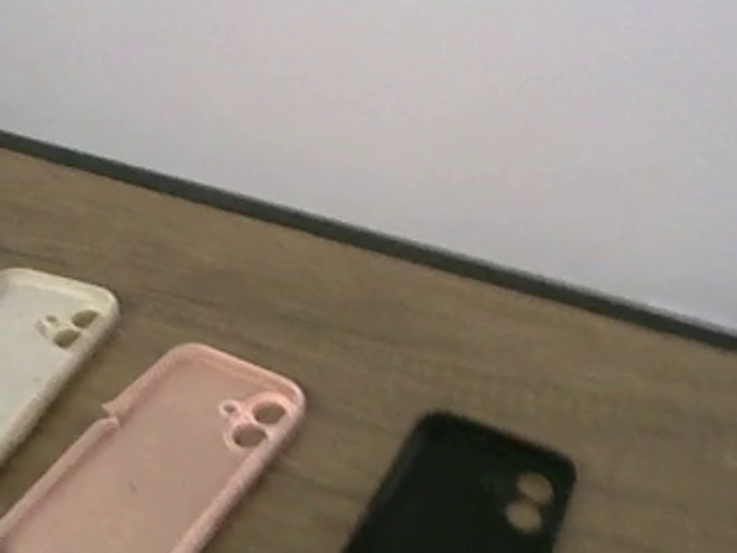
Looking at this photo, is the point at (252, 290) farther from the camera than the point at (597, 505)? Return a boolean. True
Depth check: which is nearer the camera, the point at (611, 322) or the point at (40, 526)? The point at (40, 526).
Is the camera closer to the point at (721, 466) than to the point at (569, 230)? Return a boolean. True
